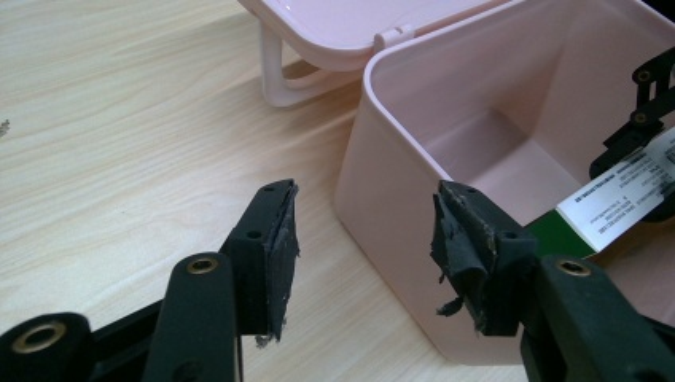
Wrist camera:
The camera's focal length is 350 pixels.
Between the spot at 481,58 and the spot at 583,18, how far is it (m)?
0.086 m
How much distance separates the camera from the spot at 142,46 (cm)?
30.7 cm
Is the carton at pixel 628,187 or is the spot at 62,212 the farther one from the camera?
The spot at 62,212
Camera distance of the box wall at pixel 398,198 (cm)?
16.9 cm
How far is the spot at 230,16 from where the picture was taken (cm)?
34.4 cm
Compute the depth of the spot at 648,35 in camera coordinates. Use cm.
22.2 cm
